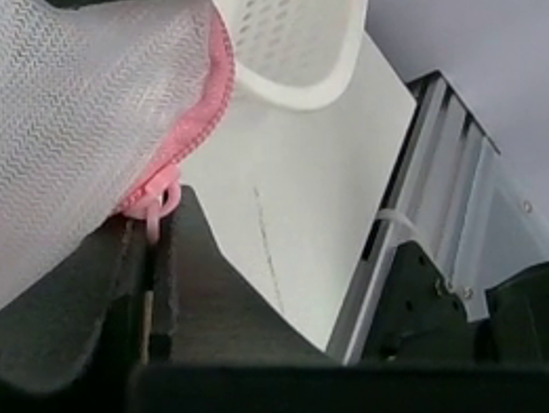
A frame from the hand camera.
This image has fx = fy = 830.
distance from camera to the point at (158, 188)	13.0 cm.
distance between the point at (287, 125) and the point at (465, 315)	18.0 cm.
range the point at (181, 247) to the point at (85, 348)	3.4 cm.
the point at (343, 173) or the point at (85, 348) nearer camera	The point at (85, 348).
